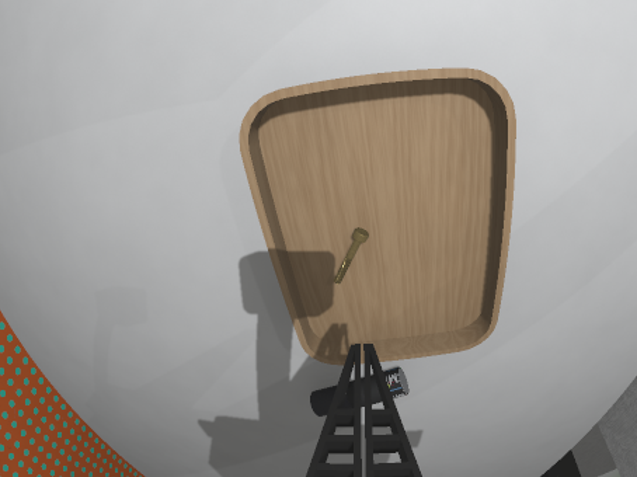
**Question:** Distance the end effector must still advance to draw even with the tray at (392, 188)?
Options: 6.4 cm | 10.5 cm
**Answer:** 6.4 cm

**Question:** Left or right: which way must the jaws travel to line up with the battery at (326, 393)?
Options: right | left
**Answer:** left

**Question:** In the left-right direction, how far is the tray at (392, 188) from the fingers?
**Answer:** 1.4 cm to the right.

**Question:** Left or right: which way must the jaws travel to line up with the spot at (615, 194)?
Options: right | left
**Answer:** right

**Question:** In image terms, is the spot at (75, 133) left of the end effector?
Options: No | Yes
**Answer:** Yes

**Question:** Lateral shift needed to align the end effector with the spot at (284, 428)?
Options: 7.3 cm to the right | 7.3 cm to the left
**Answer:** 7.3 cm to the left

